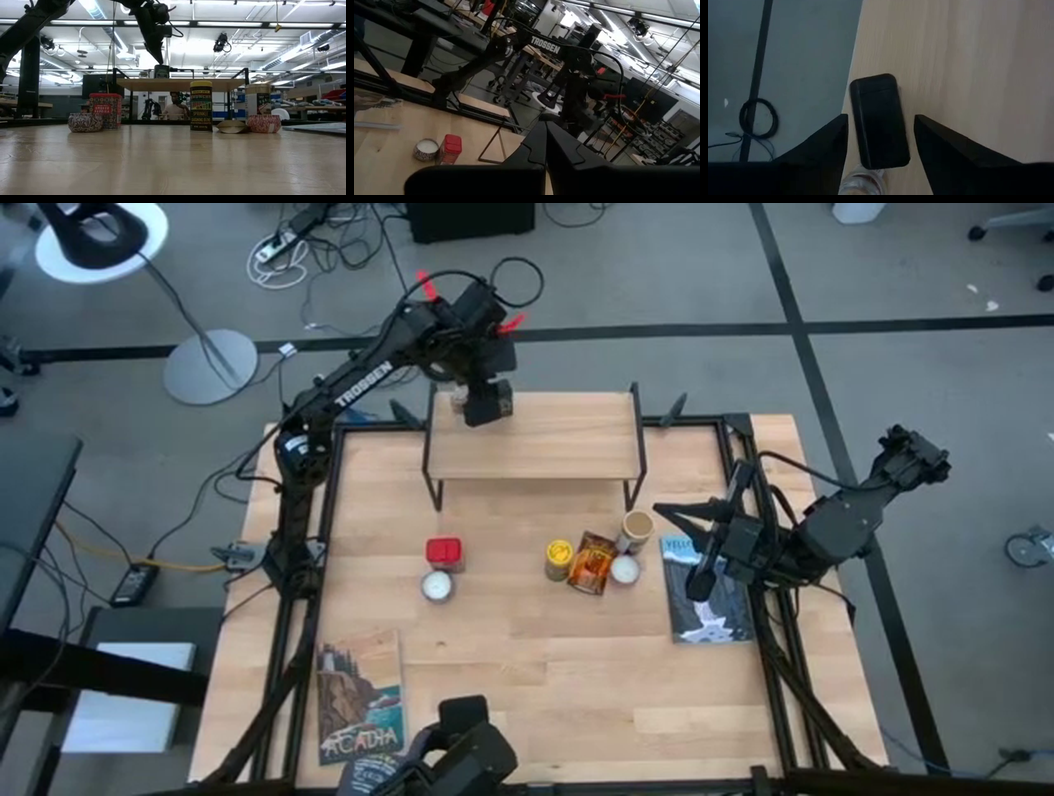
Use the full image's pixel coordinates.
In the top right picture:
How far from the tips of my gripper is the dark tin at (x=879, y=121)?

Roughly 0.3 cm

